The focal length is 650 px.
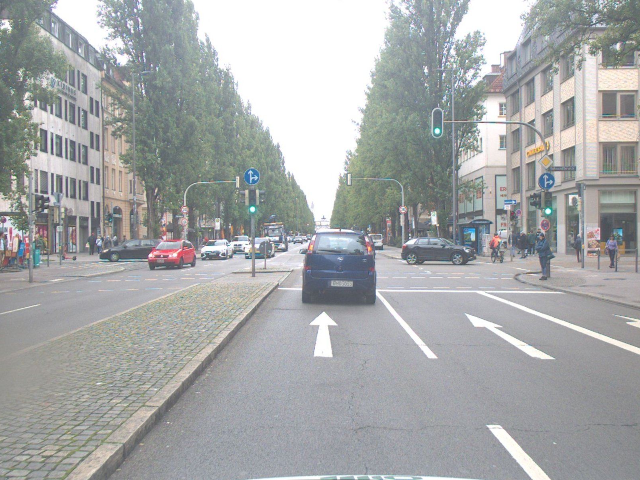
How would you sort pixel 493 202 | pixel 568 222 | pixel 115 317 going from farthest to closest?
pixel 493 202 > pixel 568 222 > pixel 115 317

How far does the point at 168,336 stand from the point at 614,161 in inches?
1876

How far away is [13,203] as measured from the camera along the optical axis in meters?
46.7

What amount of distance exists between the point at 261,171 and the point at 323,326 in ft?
45.3

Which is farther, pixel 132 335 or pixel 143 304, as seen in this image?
pixel 143 304

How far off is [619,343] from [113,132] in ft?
230

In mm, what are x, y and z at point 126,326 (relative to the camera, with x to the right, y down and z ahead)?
(-2988, 1269, 10065)

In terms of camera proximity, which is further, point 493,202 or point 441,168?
point 493,202

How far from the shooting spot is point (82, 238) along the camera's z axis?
64413mm

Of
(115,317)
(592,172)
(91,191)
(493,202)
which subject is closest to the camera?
(115,317)

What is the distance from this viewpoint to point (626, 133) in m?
43.3

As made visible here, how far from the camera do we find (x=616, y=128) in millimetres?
43333

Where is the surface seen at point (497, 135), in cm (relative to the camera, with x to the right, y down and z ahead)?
(1952, -1092, 7031)

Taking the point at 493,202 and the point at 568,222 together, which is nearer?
the point at 568,222

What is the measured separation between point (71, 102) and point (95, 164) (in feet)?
25.6

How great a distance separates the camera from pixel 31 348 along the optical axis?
9176 mm

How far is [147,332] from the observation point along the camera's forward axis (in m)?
9.29

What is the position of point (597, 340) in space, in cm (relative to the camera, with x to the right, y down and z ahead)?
(416, 143, 960)

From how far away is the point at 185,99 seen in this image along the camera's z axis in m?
69.3

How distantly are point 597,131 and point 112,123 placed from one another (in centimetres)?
4187

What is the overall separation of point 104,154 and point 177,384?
6709 centimetres

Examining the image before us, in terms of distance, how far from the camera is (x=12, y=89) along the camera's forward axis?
97.1 ft

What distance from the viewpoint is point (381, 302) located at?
567 inches
